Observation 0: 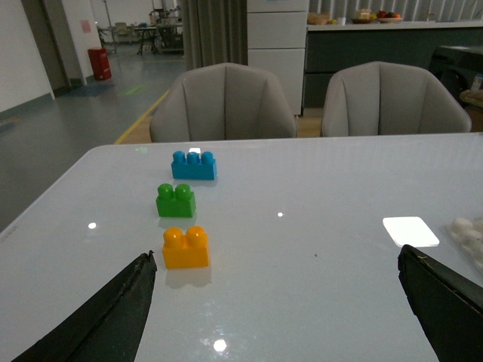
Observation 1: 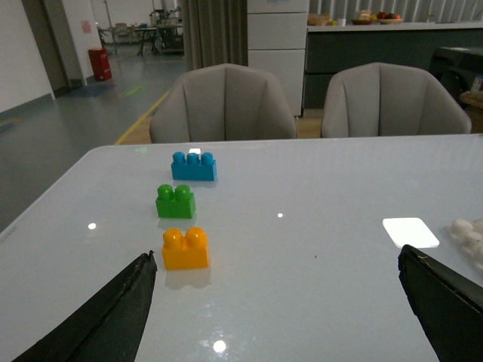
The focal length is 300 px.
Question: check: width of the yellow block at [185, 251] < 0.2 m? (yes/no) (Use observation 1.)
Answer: Yes.

